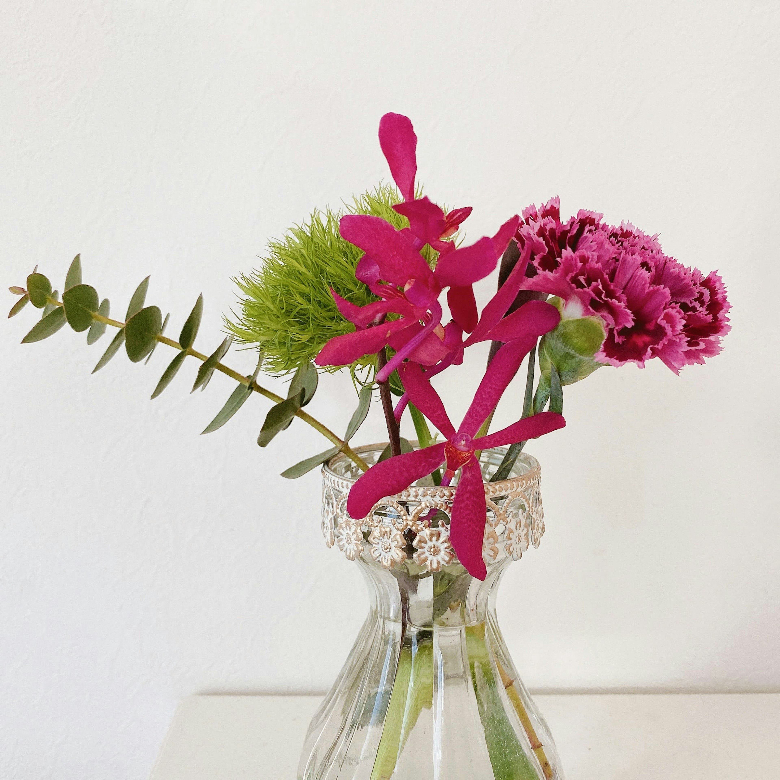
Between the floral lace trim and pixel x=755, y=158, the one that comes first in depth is the floral lace trim.
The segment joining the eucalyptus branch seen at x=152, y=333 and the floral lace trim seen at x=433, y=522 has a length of 10 cm.
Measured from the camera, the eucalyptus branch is 30 cm away.
